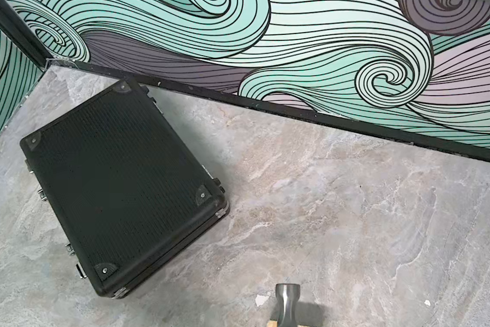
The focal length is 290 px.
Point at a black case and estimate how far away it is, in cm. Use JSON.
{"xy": [135, 199], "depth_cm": 44.0}
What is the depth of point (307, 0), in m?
0.414
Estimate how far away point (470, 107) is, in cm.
49.8
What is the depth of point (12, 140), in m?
0.550
